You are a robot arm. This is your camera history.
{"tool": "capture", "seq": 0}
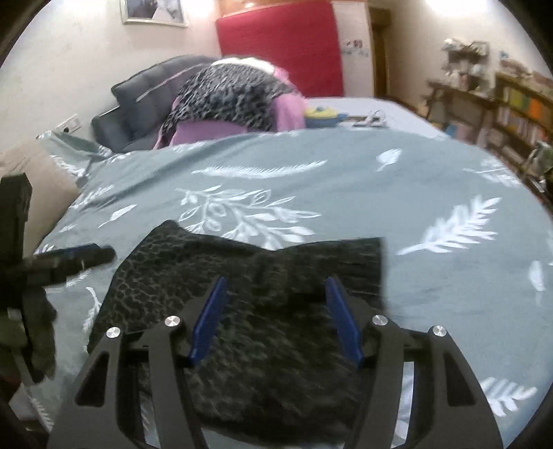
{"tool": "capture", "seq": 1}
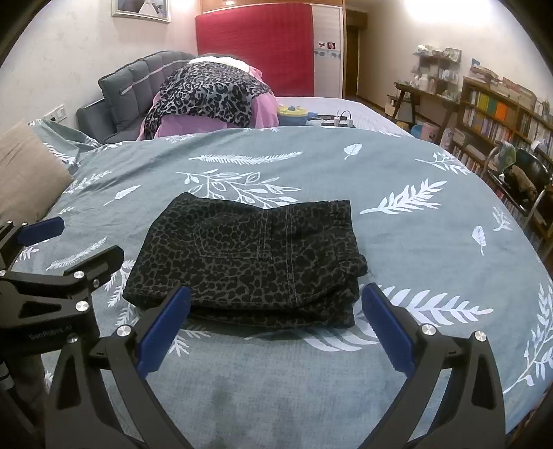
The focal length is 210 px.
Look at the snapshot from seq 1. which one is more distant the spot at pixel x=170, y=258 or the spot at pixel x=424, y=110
The spot at pixel x=424, y=110.
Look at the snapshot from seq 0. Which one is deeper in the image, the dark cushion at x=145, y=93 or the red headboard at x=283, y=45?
The red headboard.
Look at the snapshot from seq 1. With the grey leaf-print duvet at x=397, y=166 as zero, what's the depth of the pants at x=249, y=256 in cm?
About -23.3 centimetres.
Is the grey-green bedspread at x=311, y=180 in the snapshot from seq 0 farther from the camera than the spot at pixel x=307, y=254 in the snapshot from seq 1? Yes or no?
Yes.
